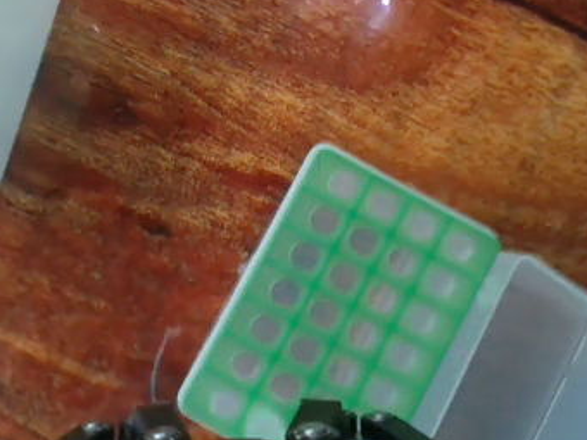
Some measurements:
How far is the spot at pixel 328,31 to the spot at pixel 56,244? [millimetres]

Around 200 mm, point to point.

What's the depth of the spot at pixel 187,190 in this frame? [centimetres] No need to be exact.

45 cm.

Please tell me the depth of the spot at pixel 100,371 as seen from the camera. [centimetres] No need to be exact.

Its depth is about 44 cm.

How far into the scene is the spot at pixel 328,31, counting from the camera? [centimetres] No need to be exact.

About 45 cm from the camera.

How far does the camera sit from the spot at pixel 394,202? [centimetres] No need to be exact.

Somewhere near 32 cm.

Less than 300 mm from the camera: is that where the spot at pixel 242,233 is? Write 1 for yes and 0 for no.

0

